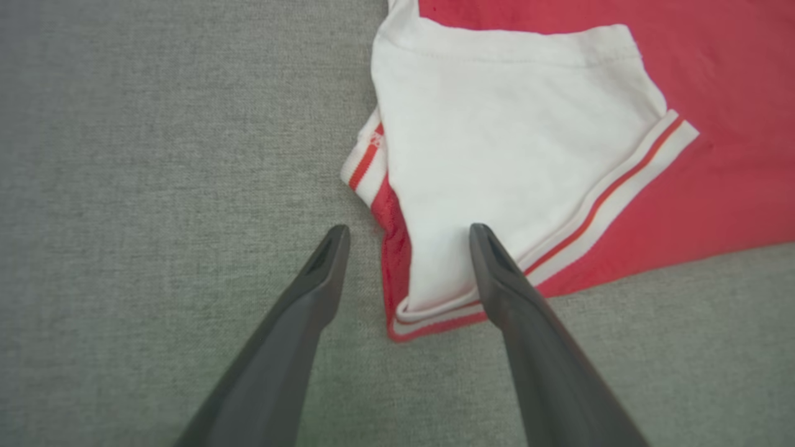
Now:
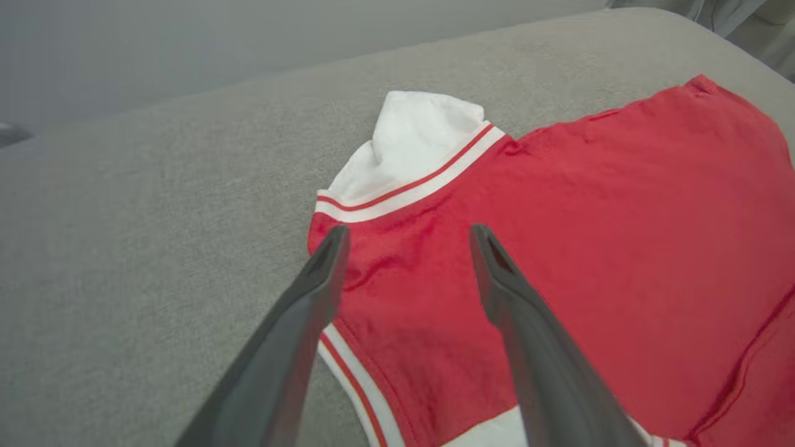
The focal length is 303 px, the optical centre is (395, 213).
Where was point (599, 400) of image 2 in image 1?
on the gripper
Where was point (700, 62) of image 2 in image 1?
out of view
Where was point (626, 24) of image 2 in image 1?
out of view
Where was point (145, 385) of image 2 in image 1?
[226, 51]
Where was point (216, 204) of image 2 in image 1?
out of view
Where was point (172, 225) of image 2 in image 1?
out of view
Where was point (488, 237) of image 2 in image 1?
on the gripper
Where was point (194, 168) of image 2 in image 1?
out of view
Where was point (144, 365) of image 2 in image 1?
[230, 35]
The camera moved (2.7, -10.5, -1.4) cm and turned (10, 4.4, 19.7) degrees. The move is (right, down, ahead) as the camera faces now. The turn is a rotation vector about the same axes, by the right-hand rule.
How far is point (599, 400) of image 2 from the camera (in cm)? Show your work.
In image 1: it moves with the camera, so can't triangulate
Depth by eye ≈ 5.2 cm
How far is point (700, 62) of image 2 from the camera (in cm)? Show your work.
In image 1: out of view, so can't triangulate
Depth by eye ≈ 35.5 cm
